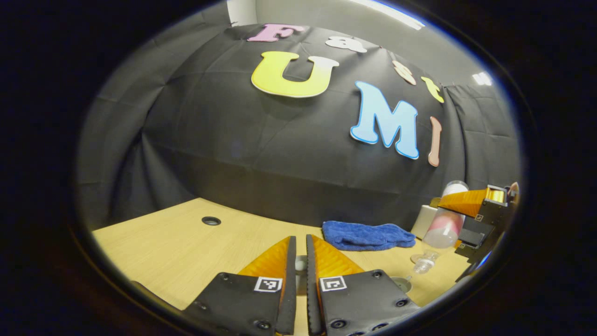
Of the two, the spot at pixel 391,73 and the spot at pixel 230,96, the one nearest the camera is the spot at pixel 230,96.
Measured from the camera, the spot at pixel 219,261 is 19.9cm away.
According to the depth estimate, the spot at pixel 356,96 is 50.9cm from the camera.
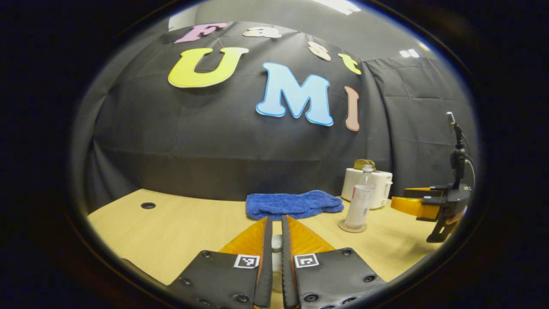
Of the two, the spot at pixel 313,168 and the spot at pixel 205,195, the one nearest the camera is the spot at pixel 205,195.
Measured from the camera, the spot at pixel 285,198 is 49.9cm away.
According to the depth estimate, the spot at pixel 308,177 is 57.7cm from the camera.
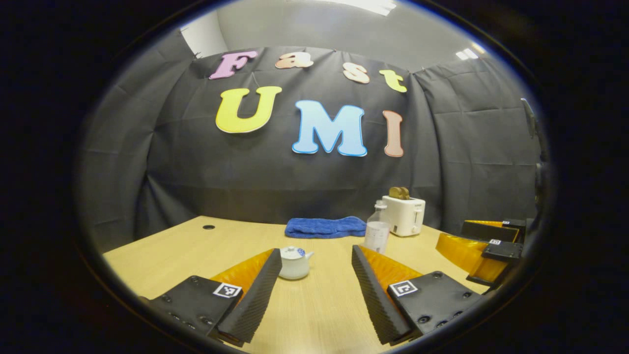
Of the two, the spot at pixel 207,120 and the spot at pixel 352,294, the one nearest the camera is the spot at pixel 352,294.
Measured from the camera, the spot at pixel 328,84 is 74.5cm away.
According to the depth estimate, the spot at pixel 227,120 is 65.2cm from the camera.
